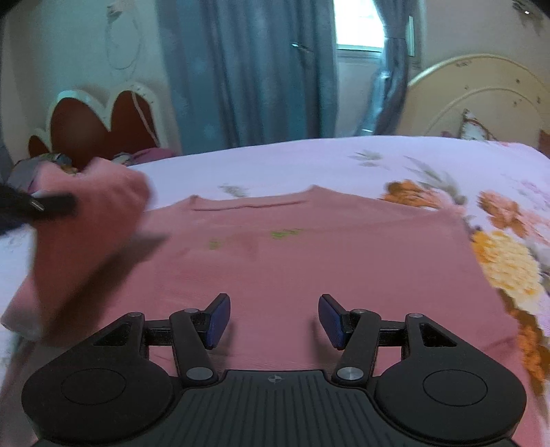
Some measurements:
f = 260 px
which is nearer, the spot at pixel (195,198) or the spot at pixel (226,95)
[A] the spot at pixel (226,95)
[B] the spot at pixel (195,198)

[B]

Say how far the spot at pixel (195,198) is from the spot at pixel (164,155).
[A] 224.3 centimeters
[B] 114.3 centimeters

[B]

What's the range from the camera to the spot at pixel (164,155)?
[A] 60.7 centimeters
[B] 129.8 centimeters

[B]

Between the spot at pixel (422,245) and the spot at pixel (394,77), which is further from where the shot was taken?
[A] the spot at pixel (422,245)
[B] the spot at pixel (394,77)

[B]

